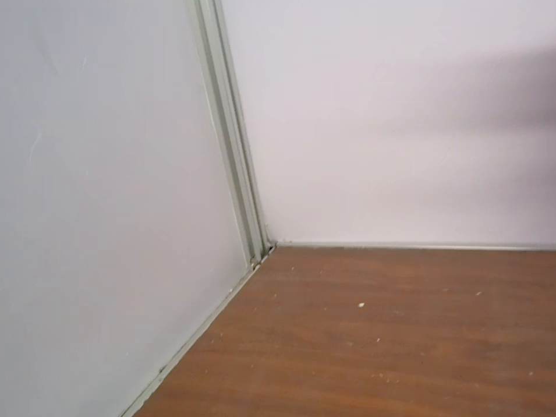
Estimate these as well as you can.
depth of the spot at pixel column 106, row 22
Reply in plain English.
Around 42.2 centimeters.
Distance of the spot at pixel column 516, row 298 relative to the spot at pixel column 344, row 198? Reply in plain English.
The distance is about 26.7 centimeters.
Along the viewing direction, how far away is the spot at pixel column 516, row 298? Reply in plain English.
I'd say 37.4 centimeters.
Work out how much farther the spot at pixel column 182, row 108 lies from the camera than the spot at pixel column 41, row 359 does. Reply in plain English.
I'd say 20.2 centimeters.
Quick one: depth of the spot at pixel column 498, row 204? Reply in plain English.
Depth: 48.6 centimeters.
